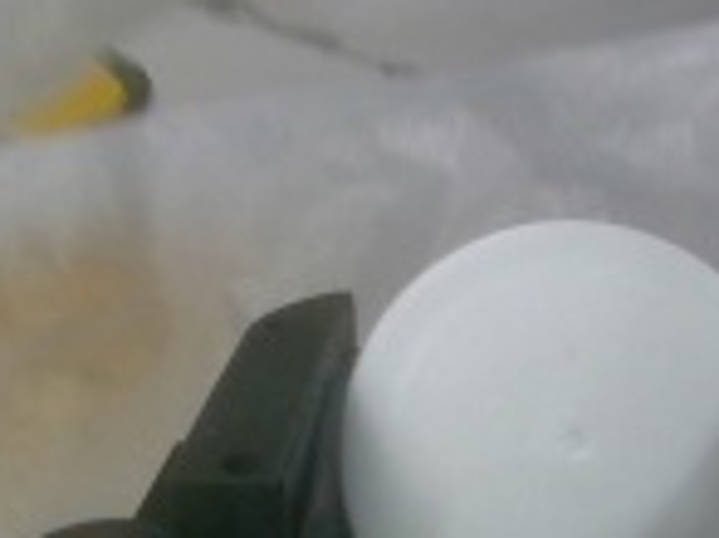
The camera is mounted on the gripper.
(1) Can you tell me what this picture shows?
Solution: A blurry close-up shows a round white object beside a dark gripper finger, over a pale greyish surface with a yellow and dark object in the upper left.
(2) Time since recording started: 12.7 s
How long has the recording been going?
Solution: 12.7 s
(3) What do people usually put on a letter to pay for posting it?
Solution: A postage stamp
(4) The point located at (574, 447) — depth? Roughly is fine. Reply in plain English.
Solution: The camera is 76 millimetres from the point located at (574, 447).
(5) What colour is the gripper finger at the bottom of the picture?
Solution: Dark grey or black
